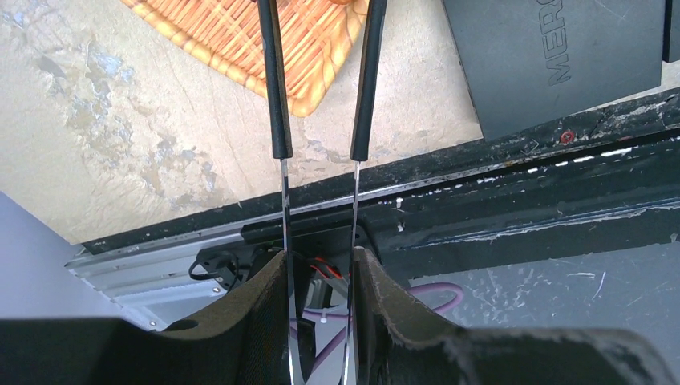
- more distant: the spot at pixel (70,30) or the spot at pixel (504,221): the spot at pixel (504,221)
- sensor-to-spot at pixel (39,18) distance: 9.4 inches
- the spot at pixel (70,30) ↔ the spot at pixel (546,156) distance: 14.6 inches
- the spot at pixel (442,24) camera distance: 8.4 inches
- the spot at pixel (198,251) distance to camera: 15.5 inches
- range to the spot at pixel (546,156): 11.1 inches
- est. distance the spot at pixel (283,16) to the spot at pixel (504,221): 9.7 inches
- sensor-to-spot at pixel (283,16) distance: 8.0 inches
